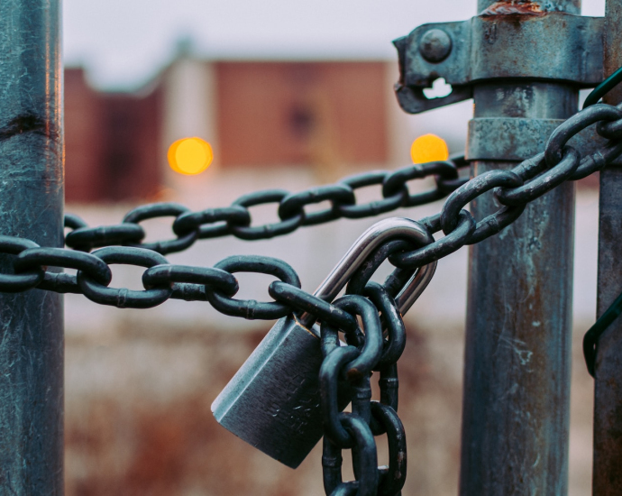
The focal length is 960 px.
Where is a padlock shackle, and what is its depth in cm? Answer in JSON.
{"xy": [367, 250], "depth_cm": 37.4}
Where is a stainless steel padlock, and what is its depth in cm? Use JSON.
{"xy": [297, 362], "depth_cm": 37.9}
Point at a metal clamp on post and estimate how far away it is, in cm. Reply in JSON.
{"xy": [498, 52], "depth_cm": 40.2}
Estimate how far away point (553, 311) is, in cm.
40.2
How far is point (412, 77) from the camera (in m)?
0.432
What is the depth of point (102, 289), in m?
0.373
